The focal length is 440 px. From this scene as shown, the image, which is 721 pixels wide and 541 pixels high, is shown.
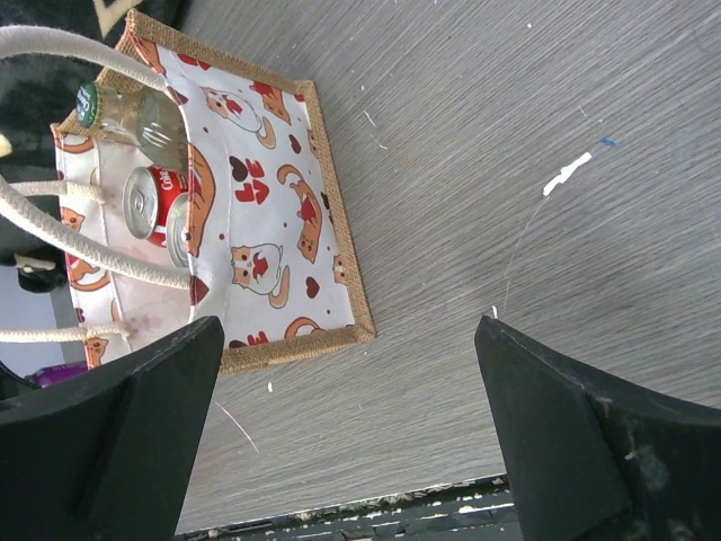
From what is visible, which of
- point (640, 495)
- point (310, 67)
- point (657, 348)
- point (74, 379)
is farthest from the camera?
point (310, 67)

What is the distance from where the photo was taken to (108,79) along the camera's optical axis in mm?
278

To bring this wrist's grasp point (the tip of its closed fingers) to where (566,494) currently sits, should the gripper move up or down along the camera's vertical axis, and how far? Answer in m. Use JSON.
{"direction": "down", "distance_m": 0.027}

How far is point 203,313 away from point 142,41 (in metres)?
0.17

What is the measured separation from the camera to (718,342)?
21.2 cm

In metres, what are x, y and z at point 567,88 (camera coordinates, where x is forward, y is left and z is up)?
(0.249, -0.121, 0.106)

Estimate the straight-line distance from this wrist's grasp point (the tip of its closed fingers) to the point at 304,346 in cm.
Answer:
14.1

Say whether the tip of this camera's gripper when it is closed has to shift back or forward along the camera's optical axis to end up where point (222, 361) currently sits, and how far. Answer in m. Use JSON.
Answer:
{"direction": "forward", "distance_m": 0.090}

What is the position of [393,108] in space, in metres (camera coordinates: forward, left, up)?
(0.322, -0.029, 0.122)

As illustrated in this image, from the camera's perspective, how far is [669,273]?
0.731ft

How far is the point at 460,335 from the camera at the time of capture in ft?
0.97

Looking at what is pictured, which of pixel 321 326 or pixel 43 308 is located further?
pixel 43 308

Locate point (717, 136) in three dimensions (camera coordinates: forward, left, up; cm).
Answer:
(21.0, -17.3, 6.6)

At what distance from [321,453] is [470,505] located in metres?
0.14

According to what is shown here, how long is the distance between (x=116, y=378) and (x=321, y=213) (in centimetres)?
25.6

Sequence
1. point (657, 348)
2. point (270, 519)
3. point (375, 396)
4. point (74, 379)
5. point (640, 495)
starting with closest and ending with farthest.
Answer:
point (640, 495) < point (74, 379) < point (657, 348) < point (375, 396) < point (270, 519)

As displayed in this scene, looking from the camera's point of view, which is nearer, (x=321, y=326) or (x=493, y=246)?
(x=493, y=246)

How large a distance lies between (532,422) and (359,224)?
0.829 feet

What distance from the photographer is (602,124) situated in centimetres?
23.9

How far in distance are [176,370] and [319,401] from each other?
0.28m

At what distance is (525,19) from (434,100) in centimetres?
7.0

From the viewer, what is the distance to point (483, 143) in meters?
0.28

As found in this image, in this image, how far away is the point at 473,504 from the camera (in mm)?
291

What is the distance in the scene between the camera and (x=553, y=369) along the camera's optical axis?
98 millimetres

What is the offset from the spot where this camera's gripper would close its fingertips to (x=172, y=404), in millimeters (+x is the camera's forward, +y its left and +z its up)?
(-40, 43, -14)

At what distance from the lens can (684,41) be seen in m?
0.22
